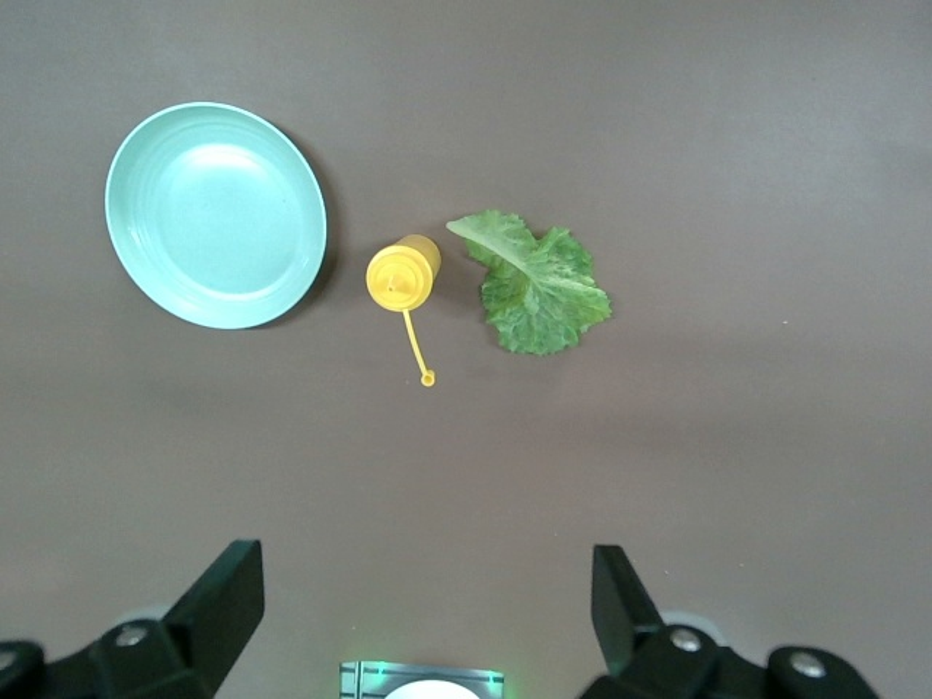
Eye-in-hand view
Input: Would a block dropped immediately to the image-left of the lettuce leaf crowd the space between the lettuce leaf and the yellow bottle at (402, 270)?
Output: yes
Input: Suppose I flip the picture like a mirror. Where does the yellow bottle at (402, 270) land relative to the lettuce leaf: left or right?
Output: right
